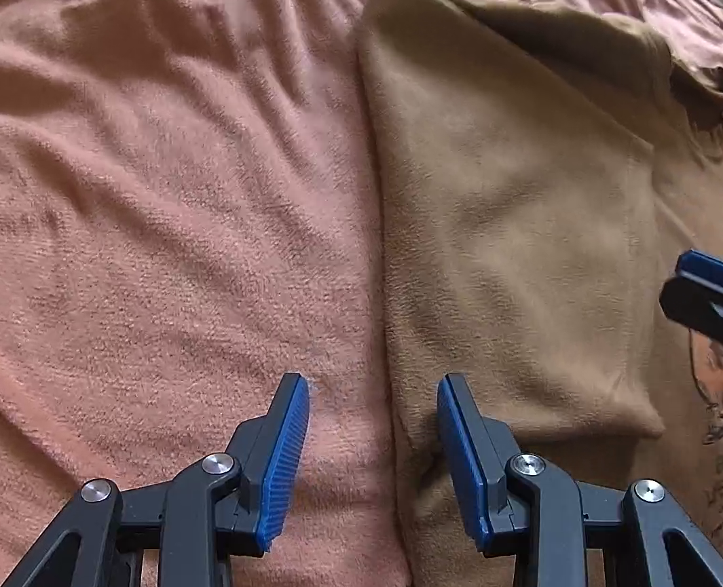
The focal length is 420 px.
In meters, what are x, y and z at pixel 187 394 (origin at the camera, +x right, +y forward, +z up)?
(-0.055, 0.122, -0.032)

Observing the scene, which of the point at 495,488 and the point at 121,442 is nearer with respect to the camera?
the point at 495,488

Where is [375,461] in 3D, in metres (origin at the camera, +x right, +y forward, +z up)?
(0.004, 0.127, -0.054)

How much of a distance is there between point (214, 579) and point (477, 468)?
0.184 ft

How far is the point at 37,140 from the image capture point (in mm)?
131

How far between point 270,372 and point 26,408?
0.087 meters

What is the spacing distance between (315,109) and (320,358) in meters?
0.105

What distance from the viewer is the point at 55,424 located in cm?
10.5

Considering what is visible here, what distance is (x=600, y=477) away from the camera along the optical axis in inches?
5.31

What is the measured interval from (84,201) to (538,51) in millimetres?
233

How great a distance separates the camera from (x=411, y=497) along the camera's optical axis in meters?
0.119

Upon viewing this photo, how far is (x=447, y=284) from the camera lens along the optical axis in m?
0.141

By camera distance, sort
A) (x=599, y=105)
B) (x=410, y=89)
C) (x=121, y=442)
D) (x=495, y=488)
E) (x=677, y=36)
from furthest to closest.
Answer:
1. (x=677, y=36)
2. (x=599, y=105)
3. (x=410, y=89)
4. (x=121, y=442)
5. (x=495, y=488)

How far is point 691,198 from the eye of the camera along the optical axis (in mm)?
210

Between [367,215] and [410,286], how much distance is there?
35mm

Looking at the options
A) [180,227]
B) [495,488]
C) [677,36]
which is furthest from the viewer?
[677,36]

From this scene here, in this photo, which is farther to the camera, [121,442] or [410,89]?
[410,89]

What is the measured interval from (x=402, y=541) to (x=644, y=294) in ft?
0.508

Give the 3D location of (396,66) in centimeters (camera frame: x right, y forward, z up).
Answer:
(1.5, 16.7, 10.1)

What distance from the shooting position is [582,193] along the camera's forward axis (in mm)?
176

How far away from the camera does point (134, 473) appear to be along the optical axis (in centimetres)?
10.8

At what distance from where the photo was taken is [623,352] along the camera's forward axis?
0.154m

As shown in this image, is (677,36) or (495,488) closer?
(495,488)
